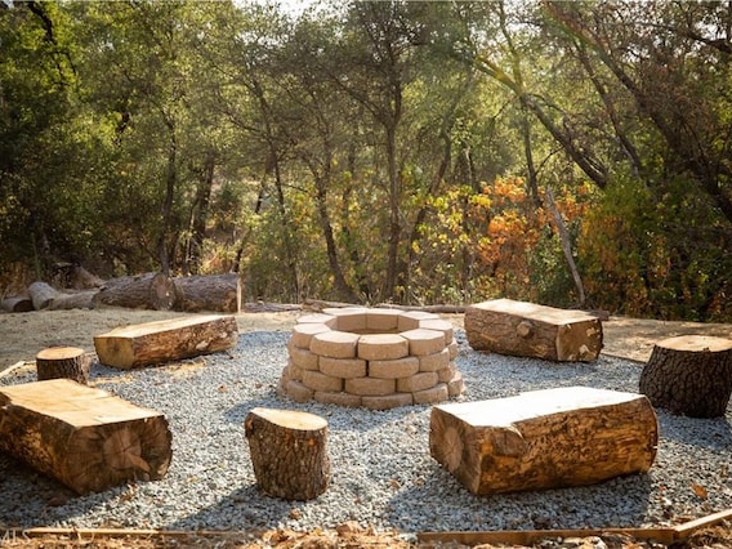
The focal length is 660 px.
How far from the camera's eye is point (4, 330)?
28.6 feet

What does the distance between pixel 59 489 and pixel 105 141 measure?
12.4 metres

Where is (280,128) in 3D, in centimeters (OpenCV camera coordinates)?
(-170, -290, 1305)

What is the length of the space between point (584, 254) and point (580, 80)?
3.23 m

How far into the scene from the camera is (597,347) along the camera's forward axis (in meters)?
6.96

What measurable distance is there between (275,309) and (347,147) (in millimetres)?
4241

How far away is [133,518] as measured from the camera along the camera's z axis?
355cm

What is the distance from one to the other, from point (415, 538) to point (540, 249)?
9.05 metres

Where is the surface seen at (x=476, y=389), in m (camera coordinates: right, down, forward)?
(1.02, 1.06, 6.09)

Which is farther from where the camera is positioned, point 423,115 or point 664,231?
point 423,115

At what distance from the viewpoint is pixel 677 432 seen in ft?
16.2

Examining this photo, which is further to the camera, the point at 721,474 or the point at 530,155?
the point at 530,155

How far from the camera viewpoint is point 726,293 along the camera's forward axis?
10089mm

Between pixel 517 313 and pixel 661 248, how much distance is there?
399 centimetres

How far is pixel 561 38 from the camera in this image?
11494mm

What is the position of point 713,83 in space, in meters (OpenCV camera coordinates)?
(5.14, -2.83, 9.81)

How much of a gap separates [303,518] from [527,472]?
131 cm

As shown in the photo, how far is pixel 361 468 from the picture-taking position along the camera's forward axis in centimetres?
421

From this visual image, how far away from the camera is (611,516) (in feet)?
11.9

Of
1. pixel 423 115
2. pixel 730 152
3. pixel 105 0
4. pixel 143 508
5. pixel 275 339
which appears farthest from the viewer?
pixel 105 0

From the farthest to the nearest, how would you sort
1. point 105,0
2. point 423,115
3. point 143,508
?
point 105,0, point 423,115, point 143,508

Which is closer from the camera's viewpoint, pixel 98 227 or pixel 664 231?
pixel 664 231

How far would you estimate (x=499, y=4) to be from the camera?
1219 cm
